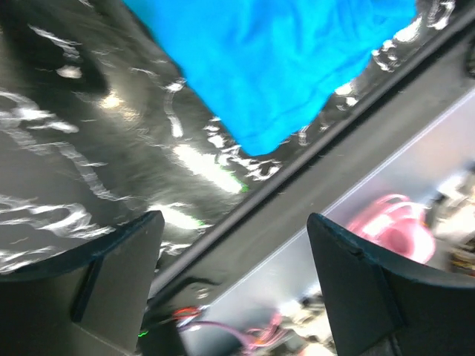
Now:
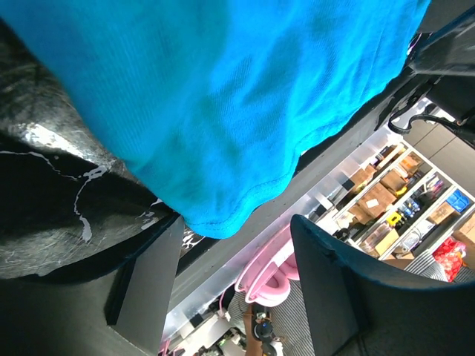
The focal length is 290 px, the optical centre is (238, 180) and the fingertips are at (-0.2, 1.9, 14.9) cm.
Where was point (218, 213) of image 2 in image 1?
[253, 126]
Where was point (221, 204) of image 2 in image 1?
[254, 118]
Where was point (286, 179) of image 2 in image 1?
[308, 107]
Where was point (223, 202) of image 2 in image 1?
[256, 118]
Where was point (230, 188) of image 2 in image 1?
[259, 108]
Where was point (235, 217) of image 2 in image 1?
[269, 133]
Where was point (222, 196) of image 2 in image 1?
[254, 114]
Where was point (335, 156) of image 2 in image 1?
[408, 116]
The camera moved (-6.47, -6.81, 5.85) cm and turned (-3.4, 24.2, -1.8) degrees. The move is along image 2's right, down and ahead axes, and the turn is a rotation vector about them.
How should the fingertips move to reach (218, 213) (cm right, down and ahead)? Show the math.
Match in image 1: (253, 126)
Lens distortion: small
Corrected for the turn = (253, 126) rotated by (3.4, -24.2, 1.8) degrees = (127, 102)
Shift in y = 102 - 213 = -111 px
Pixels from centre = 102 - 180 = -78 px
Depth = (focal length * move down - pixels from centre * move ahead) / shift = (290 * (-6.81) - (-78) * 5.85) / (-111) = (-1974.9 - (-456.3)) / (-111) = -1518.6 / (-111) = 13.7 cm
Right of the camera = (x - centre x) * depth / focal length = (218 - 238) * 13.7 / 290 = -0.9 cm
Down from the camera = (y - centre y) * depth / focal length = (213 - 180) * 13.7 / 290 = 1.6 cm
Offset = (right, down, depth) - fingertips = (-0.9, 1.6, 13.7) - (-0.2, 1.9, 14.9) = (-0.7, -0.3, -1.2) cm
If I closed now, would that point be between the fingertips? maybe
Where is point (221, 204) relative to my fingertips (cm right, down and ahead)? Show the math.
Match in image 1: (254, 118)
Lens distortion: small
Corrected for the turn = (254, 118) rotated by (3.4, -24.2, 1.8) degrees = (128, 93)
Shift in y = 93 - 204 = -111 px
Pixels from centre = 93 - 180 = -87 px
Depth = (focal length * move down - pixels from centre * move ahead) / shift = (290 * (-6.81) - (-87) * 5.85) / (-111) = (-1974.9 - (-508.95)) / (-111) = -1465.95 / (-111) = 13.2 cm
Right of the camera = (x - centre x) * depth / focal length = (221 - 238) * 13.2 / 290 = -0.8 cm
Down from the camera = (y - centre y) * depth / focal length = (204 - 180) * 13.2 / 290 = 1.1 cm
Offset = (right, down, depth) - fingertips = (-0.8, 1.1, 13.2) - (-0.2, 1.9, 14.9) = (-0.6, -0.8, -1.7) cm
If I closed now, would that point be between the fingertips? no
